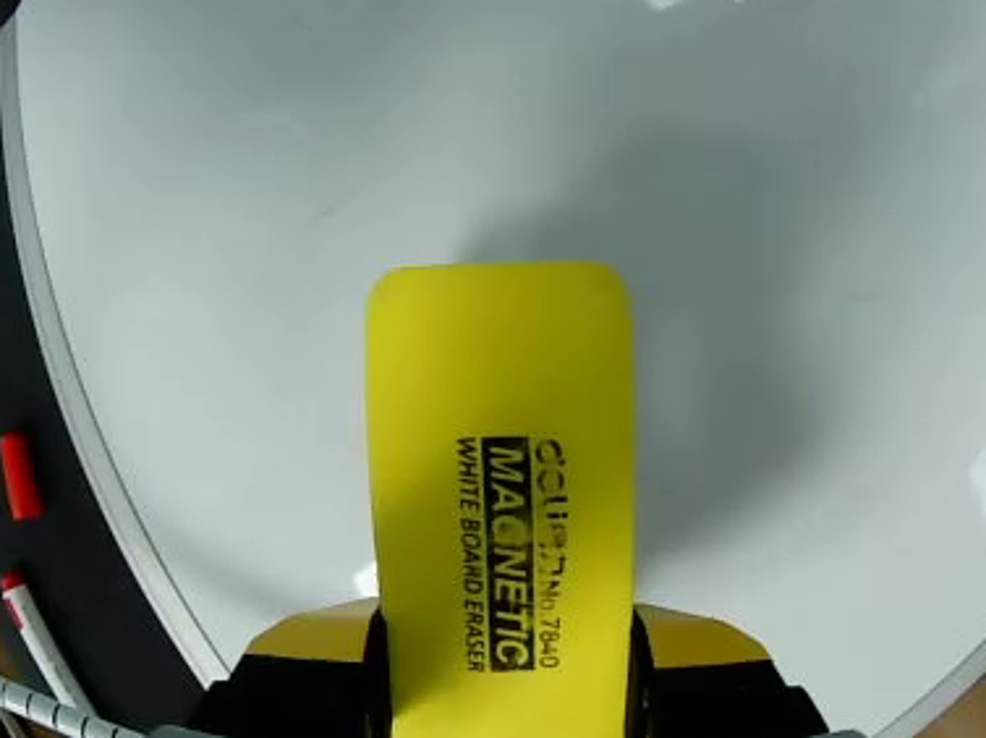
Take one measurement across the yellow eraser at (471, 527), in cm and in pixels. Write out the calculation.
Actual size: about 4.3 cm
Edges: (375, 530), (631, 524)
Size in pixels = sqrt((631 - 375)^2 + (530 - 524)^2) = 256 px
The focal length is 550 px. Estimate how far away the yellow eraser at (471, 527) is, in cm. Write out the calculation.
Depth = focal length * actual size / size in pixels = 550 * 4.3 / 256 = 9.2 cm
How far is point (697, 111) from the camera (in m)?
0.149
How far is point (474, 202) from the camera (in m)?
0.155
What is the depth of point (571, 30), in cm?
15.4
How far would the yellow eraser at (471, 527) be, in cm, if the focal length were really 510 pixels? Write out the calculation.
Depth = focal length * actual size / size in pixels = 510 * 4.3 / 256 = 8.6 cm
